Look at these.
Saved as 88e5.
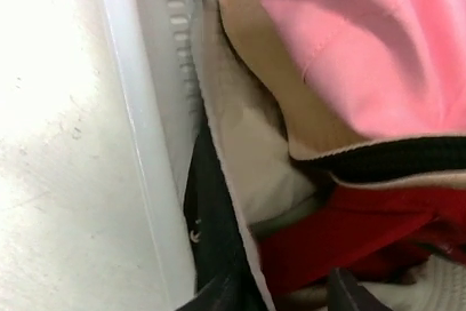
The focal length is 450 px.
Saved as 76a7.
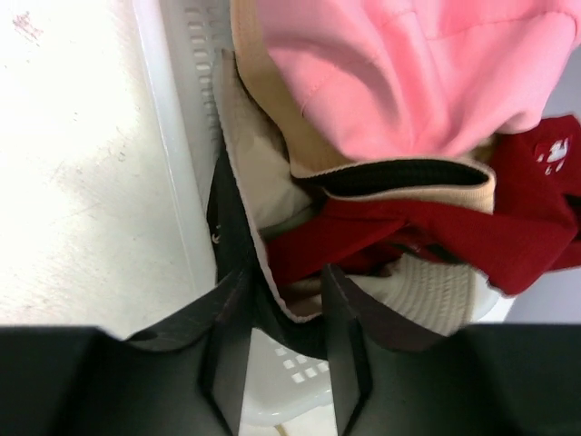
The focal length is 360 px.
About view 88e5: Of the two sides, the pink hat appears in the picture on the right.
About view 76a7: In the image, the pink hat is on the right.
